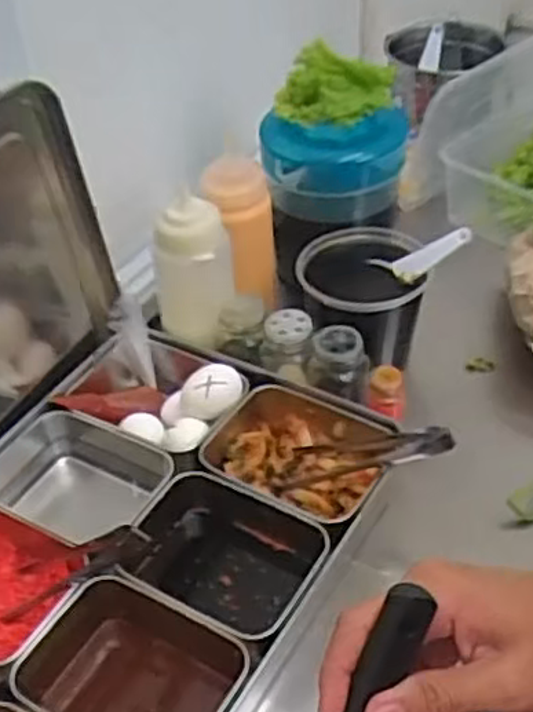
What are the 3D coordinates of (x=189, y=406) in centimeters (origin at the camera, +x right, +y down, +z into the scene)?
(-6.4, 4.3, 69.4)

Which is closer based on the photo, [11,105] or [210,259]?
[11,105]

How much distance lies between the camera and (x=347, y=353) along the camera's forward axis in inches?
26.43

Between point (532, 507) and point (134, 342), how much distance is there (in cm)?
35.6

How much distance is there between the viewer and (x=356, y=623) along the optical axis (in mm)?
363

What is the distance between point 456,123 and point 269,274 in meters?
0.31

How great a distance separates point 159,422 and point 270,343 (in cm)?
11.6

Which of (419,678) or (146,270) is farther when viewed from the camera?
(146,270)

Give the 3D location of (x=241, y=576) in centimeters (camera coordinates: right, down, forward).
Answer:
(-1.9, 16.3, 61.3)

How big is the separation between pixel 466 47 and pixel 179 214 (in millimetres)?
535

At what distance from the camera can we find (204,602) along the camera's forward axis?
596 millimetres

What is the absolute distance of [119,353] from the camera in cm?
75.2

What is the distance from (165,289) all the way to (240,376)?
0.10m

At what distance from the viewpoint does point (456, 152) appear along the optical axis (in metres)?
0.97

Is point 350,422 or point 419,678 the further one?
point 350,422

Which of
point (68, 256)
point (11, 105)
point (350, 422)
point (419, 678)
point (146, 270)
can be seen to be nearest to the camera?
point (419, 678)

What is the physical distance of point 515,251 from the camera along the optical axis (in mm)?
835

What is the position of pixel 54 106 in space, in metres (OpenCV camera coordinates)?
(-0.158, -0.182, 0.645)

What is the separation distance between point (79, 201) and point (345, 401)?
0.28 meters

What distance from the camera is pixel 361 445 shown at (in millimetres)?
658

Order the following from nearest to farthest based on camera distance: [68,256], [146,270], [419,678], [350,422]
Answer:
[419,678], [350,422], [68,256], [146,270]

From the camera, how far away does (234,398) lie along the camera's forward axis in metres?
0.69

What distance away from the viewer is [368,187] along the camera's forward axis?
80.3 centimetres
